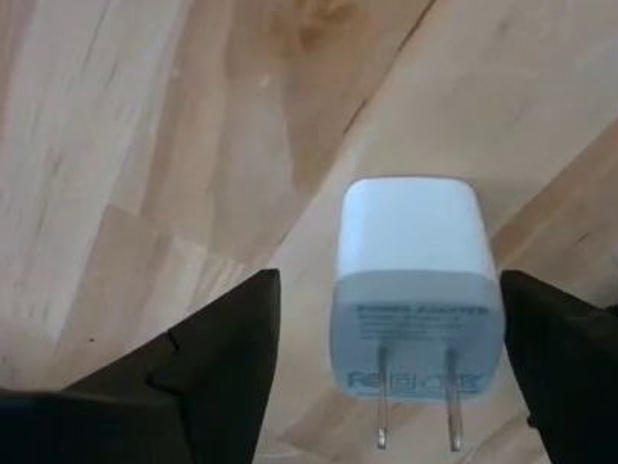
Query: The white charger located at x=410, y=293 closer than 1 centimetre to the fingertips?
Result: no
